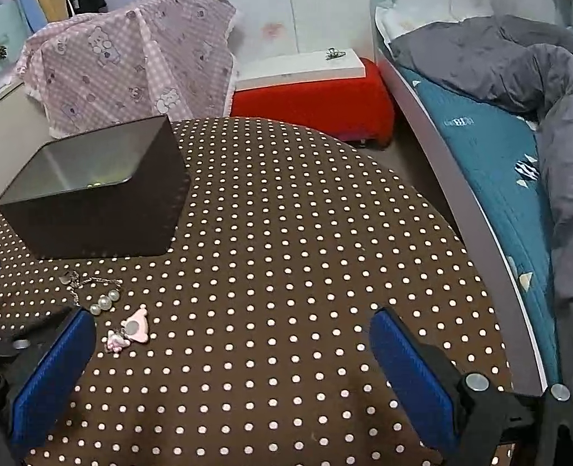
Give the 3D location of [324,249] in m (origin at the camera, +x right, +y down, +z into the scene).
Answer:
(0.025, 0.011, 0.227)

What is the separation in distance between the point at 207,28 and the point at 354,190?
1196mm

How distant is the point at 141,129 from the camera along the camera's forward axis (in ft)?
0.804

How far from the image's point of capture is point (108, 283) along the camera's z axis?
0.223 metres

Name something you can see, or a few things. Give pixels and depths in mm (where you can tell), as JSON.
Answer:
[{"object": "box", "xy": [100, 197], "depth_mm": 198}, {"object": "pink checked cloth", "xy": [133, 58], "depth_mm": 824}, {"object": "grey duvet", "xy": [567, 130]}, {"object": "bracelet", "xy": [97, 295]}, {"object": "charm", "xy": [130, 333], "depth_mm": 187}, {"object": "red stool", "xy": [317, 97], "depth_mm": 1315}]

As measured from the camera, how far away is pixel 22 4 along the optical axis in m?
0.748

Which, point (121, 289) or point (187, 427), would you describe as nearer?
point (187, 427)

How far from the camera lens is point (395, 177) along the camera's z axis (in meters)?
0.268

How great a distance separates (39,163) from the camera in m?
0.246

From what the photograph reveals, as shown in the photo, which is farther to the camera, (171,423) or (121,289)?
(121,289)

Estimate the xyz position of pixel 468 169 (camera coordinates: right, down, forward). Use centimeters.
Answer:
(43.0, -14.0, 71.5)

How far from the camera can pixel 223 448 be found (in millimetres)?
142

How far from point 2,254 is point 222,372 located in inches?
10.60

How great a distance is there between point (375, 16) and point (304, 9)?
0.331m

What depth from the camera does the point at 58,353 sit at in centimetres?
7.4

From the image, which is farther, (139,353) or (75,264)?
(75,264)

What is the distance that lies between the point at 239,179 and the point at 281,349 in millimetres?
160

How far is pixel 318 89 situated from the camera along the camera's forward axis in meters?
1.288
